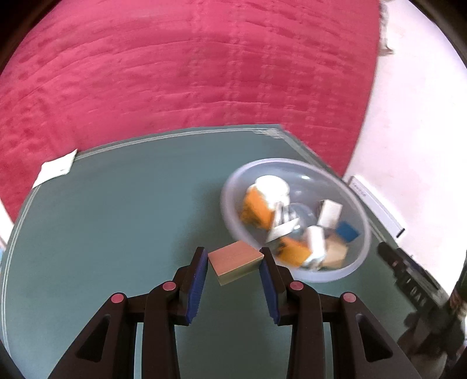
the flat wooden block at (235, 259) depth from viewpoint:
108 mm
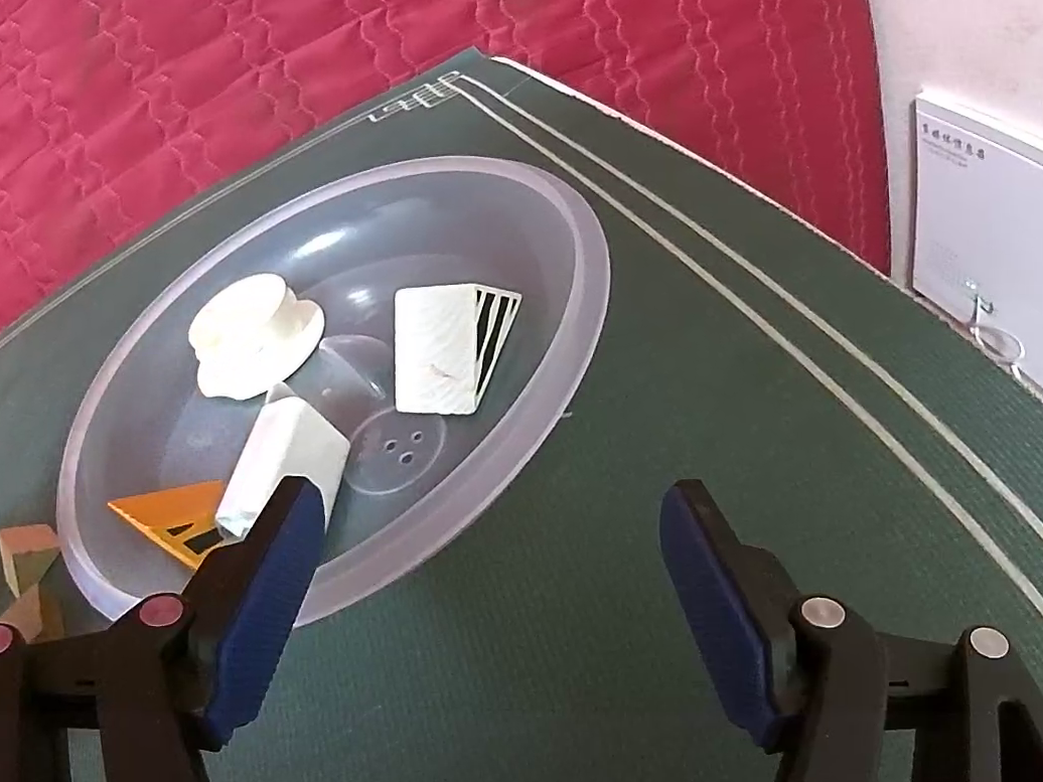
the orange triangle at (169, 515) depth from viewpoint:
162 mm
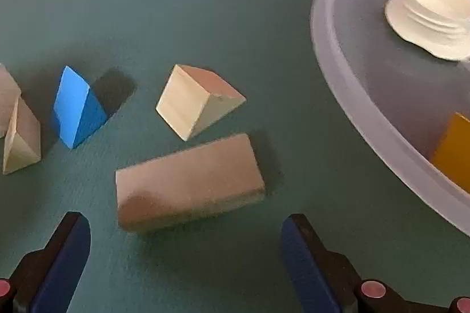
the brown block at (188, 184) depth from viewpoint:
138 mm
